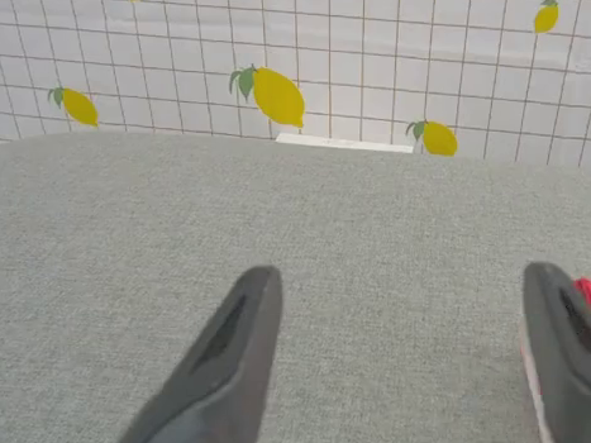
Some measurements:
Distance of point [572, 87] from the lens? Reply in plain English.
Roughly 85.5 centimeters from the viewpoint.
Tell me the distance from the camera to point [241, 22]. Reply in plain English.
Roughly 92.6 centimeters.
Is point [48, 374] set back farther from the camera than point [561, 8]?
nope
Depth reading at point [172, 279]? Reply in plain English.
It's roughly 31.4 centimeters from the lens.
What's the camera's distance to point [23, 199]? Reply in plain English.
The camera is 40.1 centimeters from point [23, 199].
